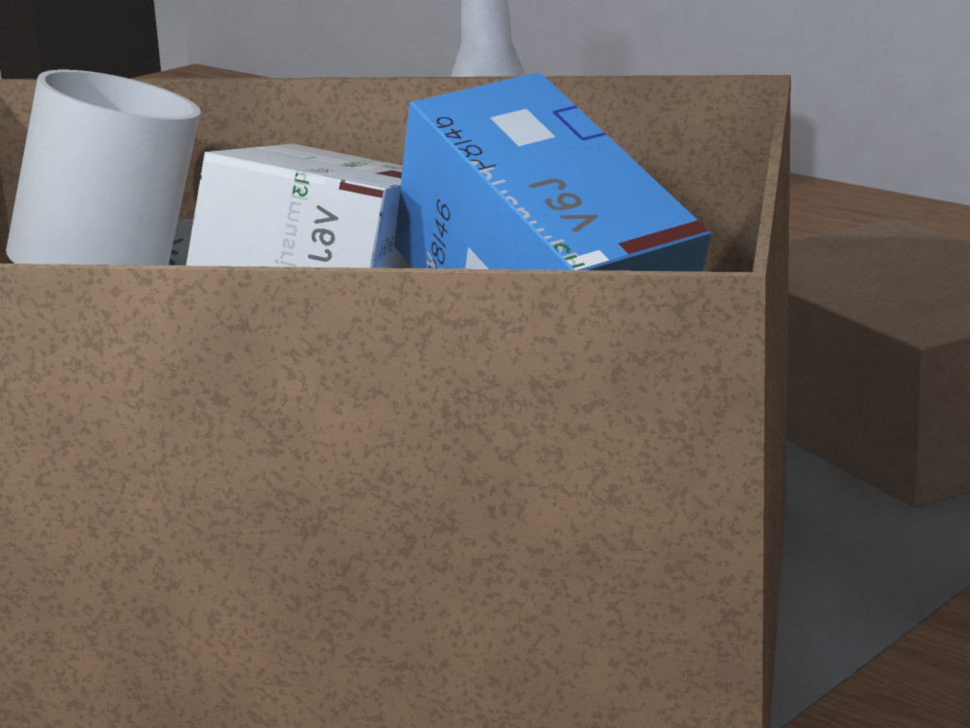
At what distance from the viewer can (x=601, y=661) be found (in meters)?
0.692

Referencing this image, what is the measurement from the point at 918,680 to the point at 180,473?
0.330 m

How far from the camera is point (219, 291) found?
667mm

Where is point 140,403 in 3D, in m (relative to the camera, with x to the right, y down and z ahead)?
(-0.121, 0.014, 0.687)

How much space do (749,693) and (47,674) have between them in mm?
263

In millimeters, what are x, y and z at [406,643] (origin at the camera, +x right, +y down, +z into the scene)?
(-28, 101, 703)

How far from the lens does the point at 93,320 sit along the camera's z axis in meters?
0.679

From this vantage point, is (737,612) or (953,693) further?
(953,693)

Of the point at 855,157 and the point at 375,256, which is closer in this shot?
the point at 375,256

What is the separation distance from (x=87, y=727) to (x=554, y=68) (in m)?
1.082

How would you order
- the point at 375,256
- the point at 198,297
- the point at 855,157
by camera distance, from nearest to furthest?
the point at 198,297
the point at 375,256
the point at 855,157

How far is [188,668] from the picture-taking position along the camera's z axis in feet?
2.373

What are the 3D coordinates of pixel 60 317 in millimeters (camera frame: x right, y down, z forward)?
(-148, -16, 681)

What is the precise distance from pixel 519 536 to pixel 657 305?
99mm

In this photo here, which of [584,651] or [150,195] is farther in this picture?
[150,195]

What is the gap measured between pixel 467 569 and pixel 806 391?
39.4 cm

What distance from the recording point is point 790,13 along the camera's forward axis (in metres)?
1.531

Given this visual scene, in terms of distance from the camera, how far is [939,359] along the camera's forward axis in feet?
3.119

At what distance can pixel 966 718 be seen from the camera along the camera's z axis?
0.790 metres

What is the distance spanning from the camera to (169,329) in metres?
0.675

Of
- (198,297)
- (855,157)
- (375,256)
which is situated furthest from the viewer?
(855,157)

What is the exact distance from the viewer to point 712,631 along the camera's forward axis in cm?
68.0

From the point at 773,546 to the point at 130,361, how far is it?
0.271 m
